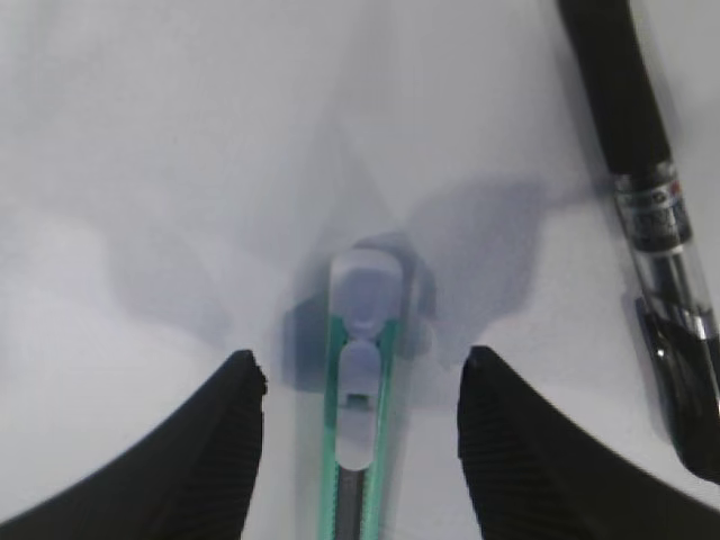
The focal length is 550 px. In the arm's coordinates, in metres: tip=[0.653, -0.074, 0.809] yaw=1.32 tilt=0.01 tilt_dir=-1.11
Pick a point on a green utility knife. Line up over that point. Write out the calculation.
Green utility knife: pixel (358, 449)
Spot straight below the gripper: (356, 365)
Gap right in the picture ≈ 0.000 m
Gap up in the picture ≈ -0.021 m
Picture right, in the arm's axes = (cos(yaw), sin(yaw)) = (cos(1.32), sin(1.32)) = (0.248, 0.969)
Picture up, in the arm's axes = (-sin(yaw), cos(yaw)) = (-0.969, 0.248)
Move = gap right · picture right + gap up · picture up = 0.000 · (0.248, 0.969) + (-0.021) · (-0.969, 0.248) = (0.020, -0.005) m
Goal = tip + move = (0.653, -0.074) + (0.020, -0.005) = (0.673, -0.079) m
Distance to move = √(0.020² + (-0.005)²) = 0.021 m
Lined up already (within 0.02 m)? 0.021 ≥ 0.02, so no
